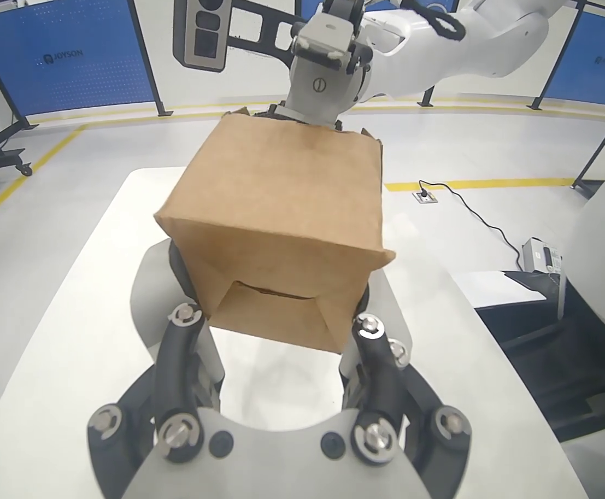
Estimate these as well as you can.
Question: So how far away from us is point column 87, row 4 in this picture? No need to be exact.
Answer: 1.96 m

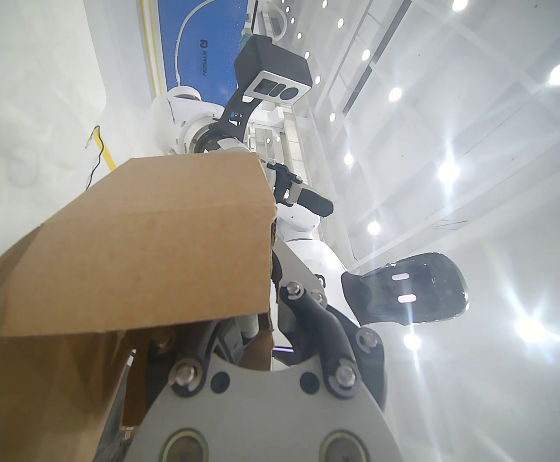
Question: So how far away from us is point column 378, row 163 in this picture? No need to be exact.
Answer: 4.34 m

